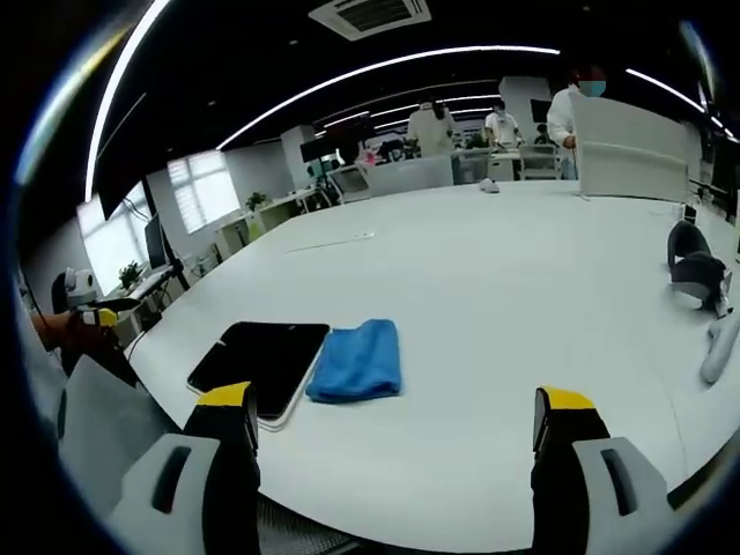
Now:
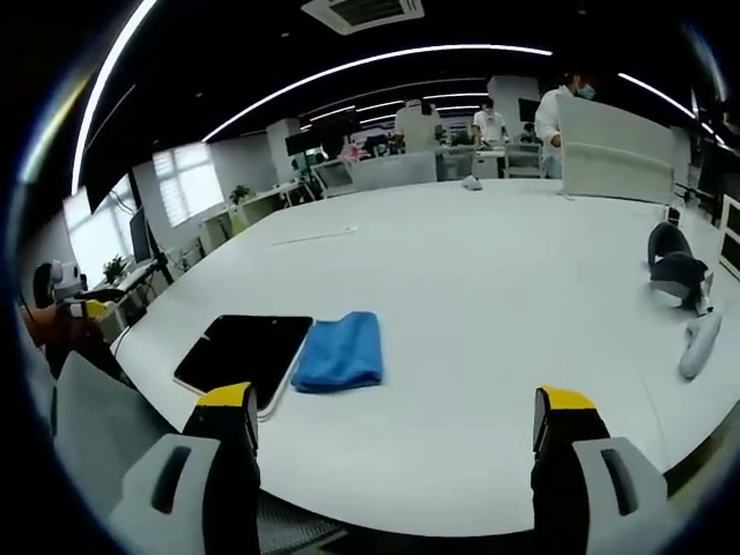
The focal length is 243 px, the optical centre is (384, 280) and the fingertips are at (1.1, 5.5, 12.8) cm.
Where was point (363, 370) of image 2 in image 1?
[380, 380]
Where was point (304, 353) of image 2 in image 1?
[320, 362]
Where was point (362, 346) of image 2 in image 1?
[380, 355]
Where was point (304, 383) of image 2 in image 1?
[320, 393]
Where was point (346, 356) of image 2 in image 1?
[363, 366]
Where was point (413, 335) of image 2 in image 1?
[432, 344]
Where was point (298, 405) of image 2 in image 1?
[313, 415]
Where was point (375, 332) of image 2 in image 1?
[393, 341]
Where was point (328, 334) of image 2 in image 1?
[345, 343]
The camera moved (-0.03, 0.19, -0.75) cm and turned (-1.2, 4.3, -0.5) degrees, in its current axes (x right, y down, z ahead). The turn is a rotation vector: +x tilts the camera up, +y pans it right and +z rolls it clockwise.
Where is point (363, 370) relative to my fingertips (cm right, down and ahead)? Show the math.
Match in image 1: (380, 380)
Lens distortion: small
Without the rotation = (380, 380) rotated by (1.2, -4.3, 0.5) degrees = (361, 374)
Parallax in y = 374 - 370 = 4 px, too small to triangulate
Estimated depth ≈ 22.6 cm
Right of the camera ≈ -2.0 cm
Down from the camera ≈ 8.8 cm
From the fingertips = (right, down, depth) - fingertips = (-2.0, 8.8, 22.6) - (1.1, 5.5, 12.8) = (-3.1, 3.3, 9.8) cm
Between the fingers? no
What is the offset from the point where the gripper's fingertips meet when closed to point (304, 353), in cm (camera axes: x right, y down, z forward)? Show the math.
Match in image 1: (320, 362)
Lens distortion: small
Without the rotation = (320, 362) rotated by (1.2, -4.3, 0.5) degrees = (300, 358)
Parallax in y = 358 - 353 = 5 px, too small to triangulate
Estimated depth ≈ 26.3 cm
Right of the camera ≈ -9.2 cm
Down from the camera ≈ 8.4 cm
From the fingertips = (right, down, depth) - fingertips = (-9.2, 8.4, 26.3) - (1.1, 5.5, 12.8) = (-10.3, 2.9, 13.5) cm
Between the fingers? no
